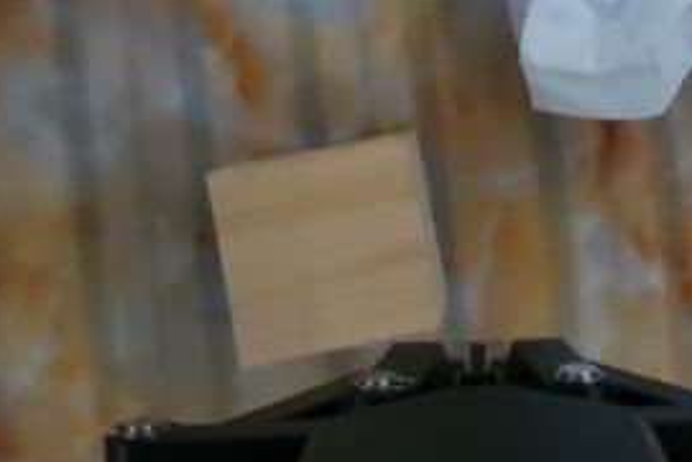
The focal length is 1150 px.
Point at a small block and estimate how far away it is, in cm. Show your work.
Pixel: (328, 243)
Endpoints: (224, 269), (433, 230)
Span in the image = sqrt((433 - 224)**2 + (269 - 230)**2) = 213 px
True span ~ 6.3 cm
Depth = focal length * true span / span in the image = 1150 * 6.3 / 213 = 34.0 cm
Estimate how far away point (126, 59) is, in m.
0.402
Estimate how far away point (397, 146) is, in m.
0.345
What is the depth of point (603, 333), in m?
0.402
